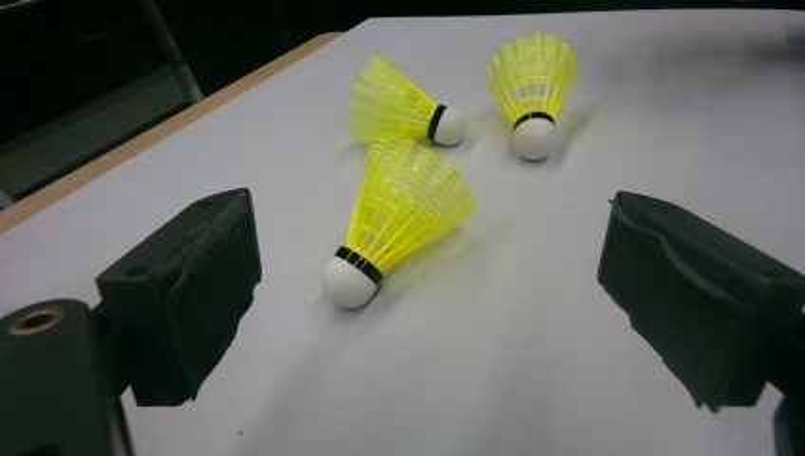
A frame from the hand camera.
Q: For a two-finger grasp, how wide is the yellow shuttlecock located at (532, 65)? In centimeters, please. No need to be exact.
A: 5
